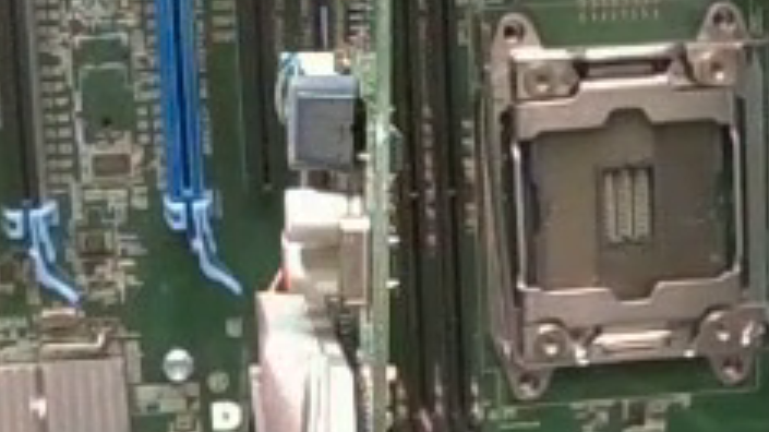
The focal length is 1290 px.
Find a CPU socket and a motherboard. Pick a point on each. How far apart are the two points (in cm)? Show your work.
CPU socket: at (613, 198), depth ≈ 33.9 cm
Motherboard: at (531, 31), depth ≈ 33.5 cm
Offset in the image plane ≈ 4.9 cm
Depth offset = 33.9 − 33.5 = 0.4 cm
Straight-line distance = √(offset in the image plane² + depth offset²) = √(4.9² + 0.4²) = 4.9 cm
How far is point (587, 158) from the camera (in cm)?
33.8
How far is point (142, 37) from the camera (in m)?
0.332
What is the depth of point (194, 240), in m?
0.329
